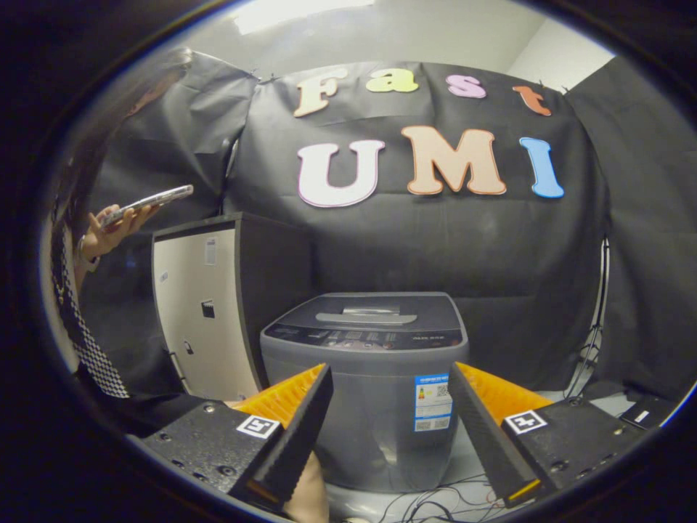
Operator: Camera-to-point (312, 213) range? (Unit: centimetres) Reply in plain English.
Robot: The camera is separated from point (312, 213) by 70 cm.
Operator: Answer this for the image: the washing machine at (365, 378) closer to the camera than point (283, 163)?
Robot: Yes
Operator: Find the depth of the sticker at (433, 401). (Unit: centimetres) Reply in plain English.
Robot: Relative to the camera, the sticker at (433, 401) sits at a depth of 26 cm.
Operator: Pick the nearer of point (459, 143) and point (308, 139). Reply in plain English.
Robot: Between point (459, 143) and point (308, 139), the one closer to the camera is point (459, 143).
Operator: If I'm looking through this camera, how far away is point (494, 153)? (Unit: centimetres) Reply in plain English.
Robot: Seen from the camera, point (494, 153) lies at a depth of 60 cm.
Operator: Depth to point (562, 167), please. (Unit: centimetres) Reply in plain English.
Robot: Relative to the camera, point (562, 167) sits at a depth of 54 cm.
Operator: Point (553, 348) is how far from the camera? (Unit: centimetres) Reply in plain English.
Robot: The range from the camera to point (553, 348) is 53 cm.
